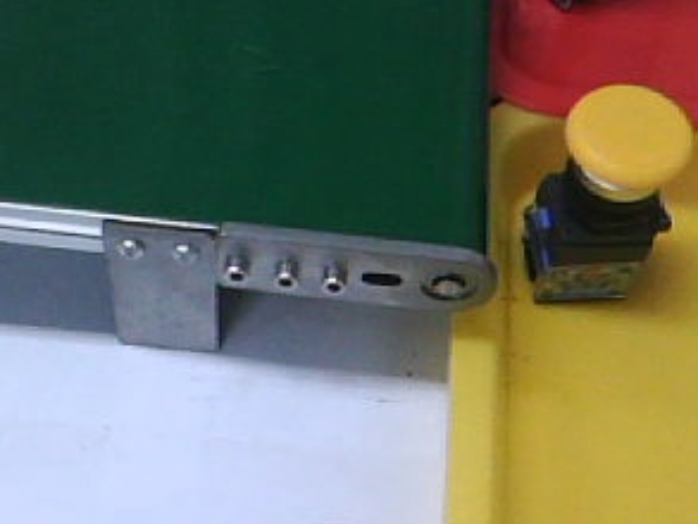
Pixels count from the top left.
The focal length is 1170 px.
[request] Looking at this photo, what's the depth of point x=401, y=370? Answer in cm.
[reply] Approximately 39.2 centimeters.
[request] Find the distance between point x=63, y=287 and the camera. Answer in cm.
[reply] Approximately 39.9 centimeters.
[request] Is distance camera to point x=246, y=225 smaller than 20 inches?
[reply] Yes.
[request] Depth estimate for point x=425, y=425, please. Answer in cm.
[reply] Approximately 38.0 centimeters.
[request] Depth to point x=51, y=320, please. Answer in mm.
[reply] Approximately 391 millimeters.
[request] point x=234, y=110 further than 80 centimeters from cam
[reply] No.
